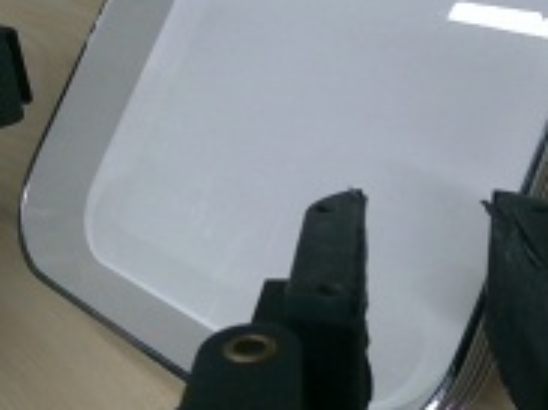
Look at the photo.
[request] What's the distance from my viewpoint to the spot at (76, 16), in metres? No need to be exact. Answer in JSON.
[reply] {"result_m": 0.28}
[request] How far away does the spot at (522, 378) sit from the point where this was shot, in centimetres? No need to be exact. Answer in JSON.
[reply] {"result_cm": 8}
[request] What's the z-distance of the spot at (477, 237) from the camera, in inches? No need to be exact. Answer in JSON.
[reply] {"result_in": 5}
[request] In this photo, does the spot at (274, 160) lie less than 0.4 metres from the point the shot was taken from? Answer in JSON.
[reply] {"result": true}
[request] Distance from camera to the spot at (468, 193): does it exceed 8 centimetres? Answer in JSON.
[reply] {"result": true}
